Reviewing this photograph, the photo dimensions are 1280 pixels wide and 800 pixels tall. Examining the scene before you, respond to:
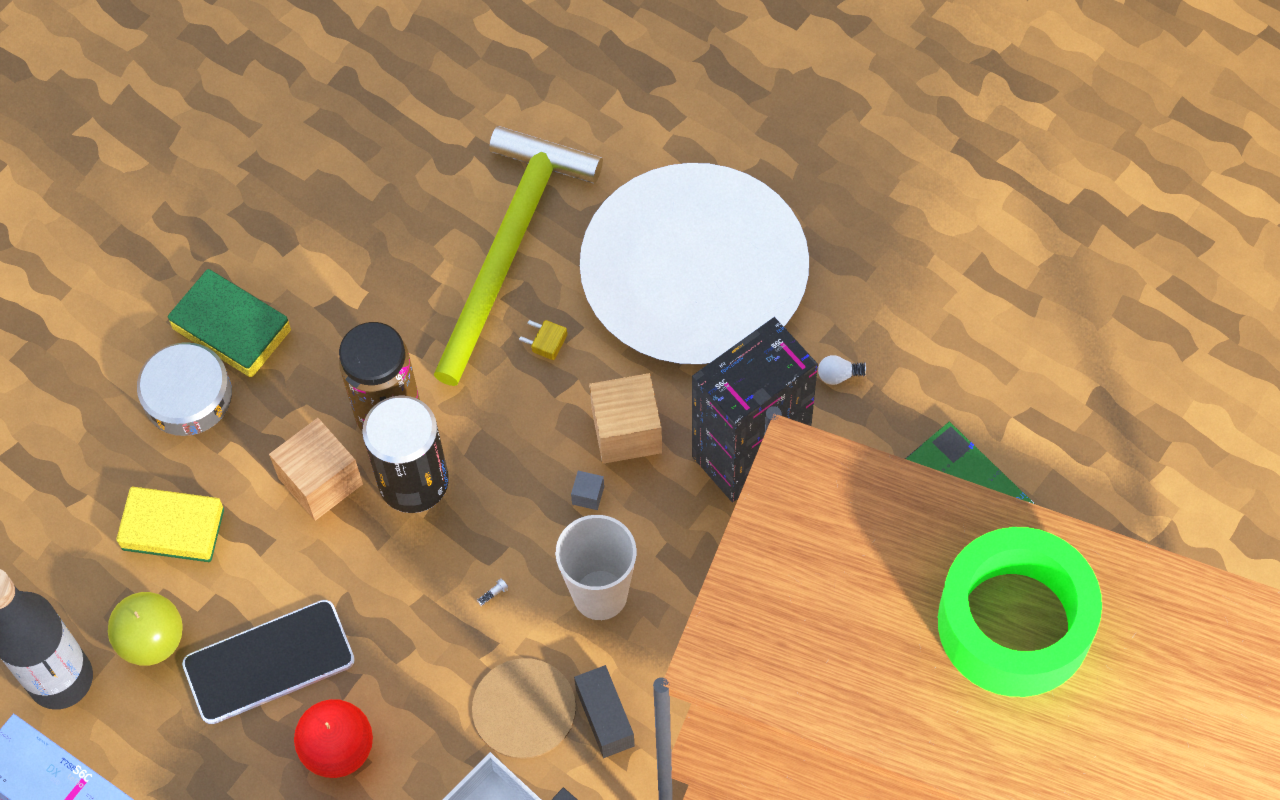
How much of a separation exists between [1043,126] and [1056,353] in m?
0.253

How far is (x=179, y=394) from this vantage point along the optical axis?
221.7cm

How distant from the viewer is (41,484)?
2219 mm

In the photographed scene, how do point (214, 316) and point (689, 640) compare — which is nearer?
point (689, 640)

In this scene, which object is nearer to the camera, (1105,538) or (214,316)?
(1105,538)

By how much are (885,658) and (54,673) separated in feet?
2.549

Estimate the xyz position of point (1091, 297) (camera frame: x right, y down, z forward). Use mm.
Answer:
(434, -99, 2281)

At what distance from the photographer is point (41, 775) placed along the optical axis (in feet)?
5.829

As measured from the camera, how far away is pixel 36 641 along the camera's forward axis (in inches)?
78.51

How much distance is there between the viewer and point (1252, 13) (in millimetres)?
2418

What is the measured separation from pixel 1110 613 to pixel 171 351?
3.183 feet

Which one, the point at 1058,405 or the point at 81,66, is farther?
the point at 81,66

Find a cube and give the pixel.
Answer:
(587, 490)

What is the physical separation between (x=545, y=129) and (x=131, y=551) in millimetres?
587

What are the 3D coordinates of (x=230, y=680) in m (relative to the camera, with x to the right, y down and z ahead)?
(-0.366, 0.251, 2.123)

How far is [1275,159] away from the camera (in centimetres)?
234.4

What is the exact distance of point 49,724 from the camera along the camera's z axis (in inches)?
83.37

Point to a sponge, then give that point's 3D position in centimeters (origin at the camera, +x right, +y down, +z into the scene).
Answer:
(229, 322), at (-39.1, -7.4, 226.0)

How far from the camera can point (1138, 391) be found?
223.7 centimetres
